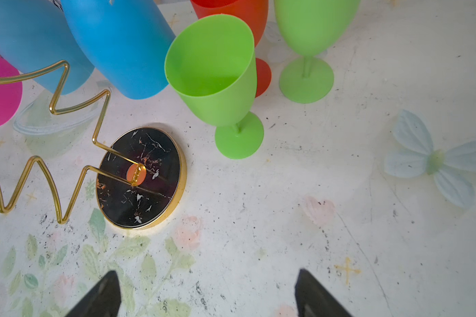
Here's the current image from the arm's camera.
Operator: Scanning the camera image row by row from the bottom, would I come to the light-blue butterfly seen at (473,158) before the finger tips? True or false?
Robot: False
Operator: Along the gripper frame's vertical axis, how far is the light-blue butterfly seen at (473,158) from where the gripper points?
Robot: Down: 3.2 cm
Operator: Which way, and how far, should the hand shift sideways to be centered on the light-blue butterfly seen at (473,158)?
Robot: Right: 30.0 cm
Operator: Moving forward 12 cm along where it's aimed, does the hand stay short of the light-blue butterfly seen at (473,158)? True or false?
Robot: True
